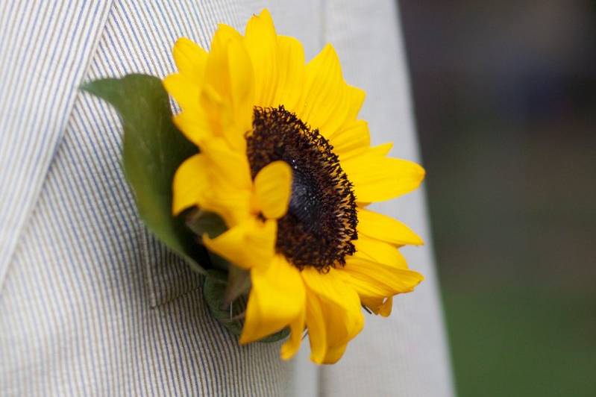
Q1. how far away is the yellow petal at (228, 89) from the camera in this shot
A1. The distance from the camera to the yellow petal at (228, 89) is 0.276 m.

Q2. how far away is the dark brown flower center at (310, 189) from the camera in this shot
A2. The distance from the camera to the dark brown flower center at (310, 189) is 0.312 m.

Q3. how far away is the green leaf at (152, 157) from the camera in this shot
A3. The distance from the camera to the green leaf at (152, 157) is 0.280 m.

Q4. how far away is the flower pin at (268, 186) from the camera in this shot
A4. The distance from the camera to the flower pin at (268, 186) is 0.268 m.

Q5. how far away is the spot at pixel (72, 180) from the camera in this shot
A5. The distance from the camera to the spot at pixel (72, 180) is 0.296 m.

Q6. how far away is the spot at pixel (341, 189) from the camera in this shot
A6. The distance from the camera to the spot at pixel (341, 189) is 0.322 m.

